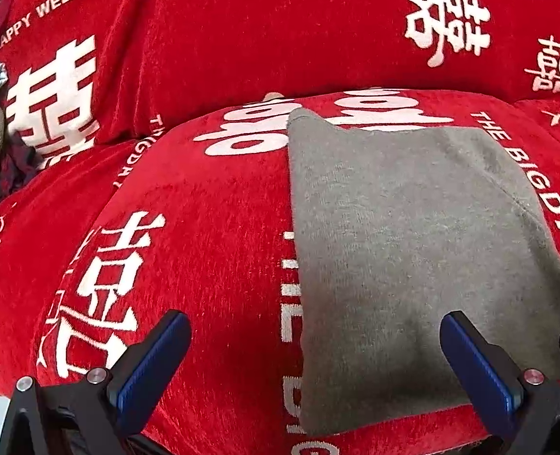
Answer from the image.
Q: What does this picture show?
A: It shows a gripper's view of a folded grey cloth resting on a red plush surface decorated with white lettering.
Q: What's the camera depth reading for the spot near (195, 244), in m? Return JSON.
A: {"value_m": 0.276}
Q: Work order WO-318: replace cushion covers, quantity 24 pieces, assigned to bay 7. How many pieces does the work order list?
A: 24 pieces
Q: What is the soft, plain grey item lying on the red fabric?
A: It is a piece of folded grey cloth, possibly a garment.
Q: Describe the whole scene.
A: A plush red cover with white Chinese characters and English lettering fills most of the view. A folded piece of grey cloth lies on it, right of centre. The two dark fingers of a gripper, with blue inner faces, reach in from the bottom corners.
